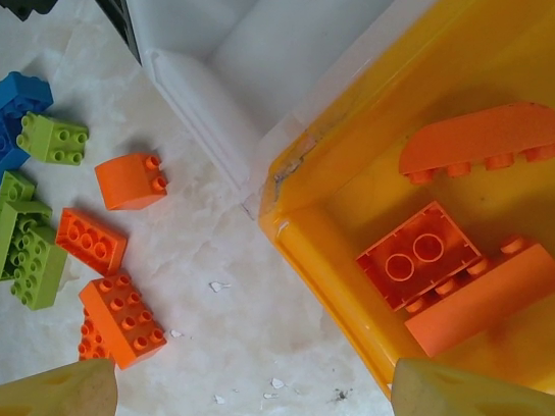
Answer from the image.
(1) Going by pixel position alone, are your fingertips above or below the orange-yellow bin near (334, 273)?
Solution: below
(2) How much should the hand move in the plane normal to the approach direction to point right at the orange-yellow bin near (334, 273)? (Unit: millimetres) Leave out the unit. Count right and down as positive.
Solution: [38, 29]
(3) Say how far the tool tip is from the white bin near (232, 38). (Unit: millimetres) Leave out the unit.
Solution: 221
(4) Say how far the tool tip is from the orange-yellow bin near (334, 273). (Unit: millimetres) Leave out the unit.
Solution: 102
